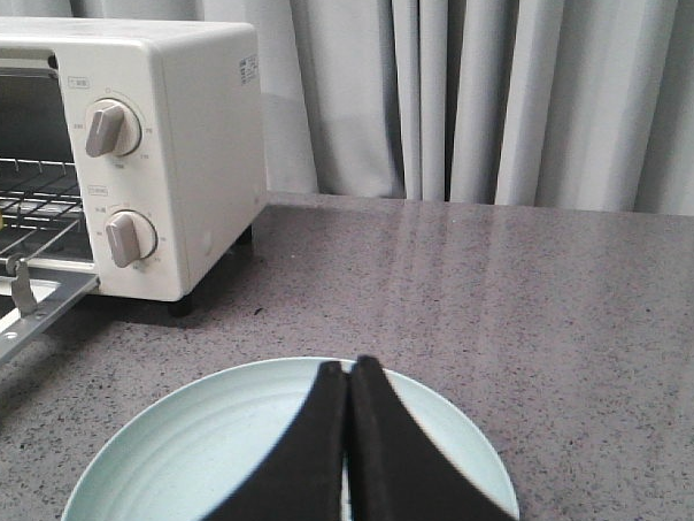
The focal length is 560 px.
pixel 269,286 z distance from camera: 48.7 centimeters
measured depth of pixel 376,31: 66.3 centimeters
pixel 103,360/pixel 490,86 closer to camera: Pixel 103,360
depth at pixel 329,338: 41.5 centimeters
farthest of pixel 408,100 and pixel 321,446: Pixel 408,100
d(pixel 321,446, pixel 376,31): 65.5 centimeters
